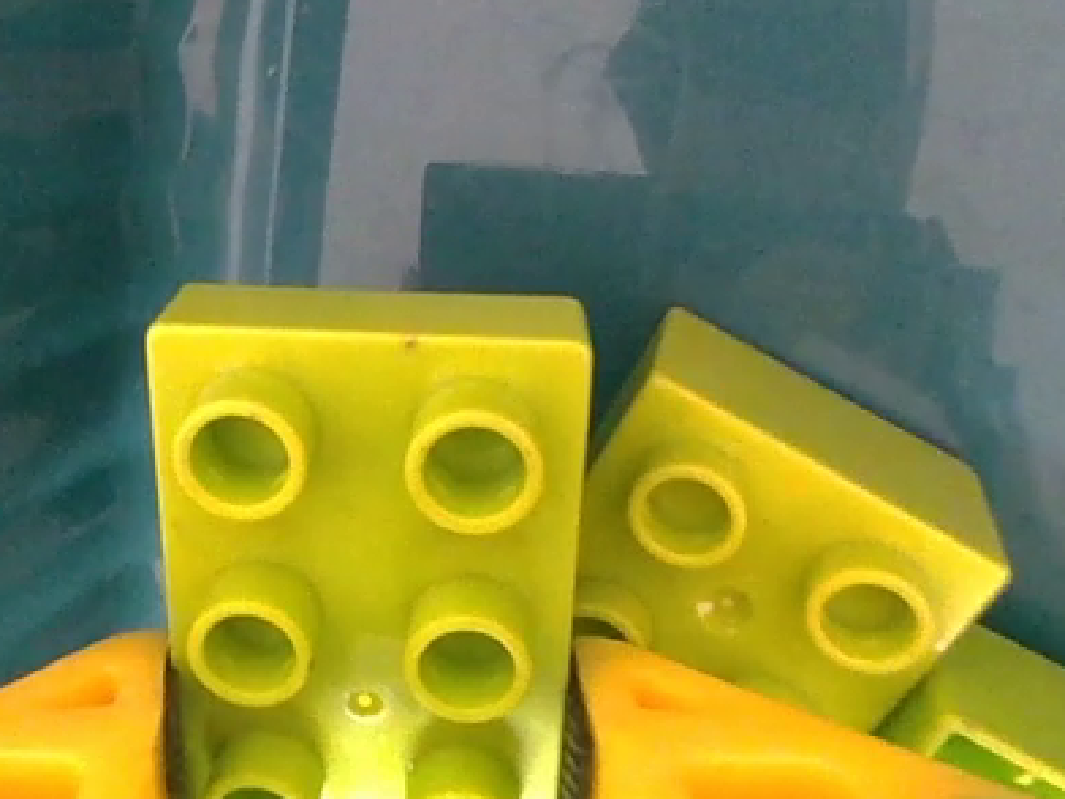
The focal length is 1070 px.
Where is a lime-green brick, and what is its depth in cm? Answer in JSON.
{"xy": [368, 452], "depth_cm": 7.7}
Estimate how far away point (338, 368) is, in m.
0.075
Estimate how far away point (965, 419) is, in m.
0.100
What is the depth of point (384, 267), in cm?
11.4
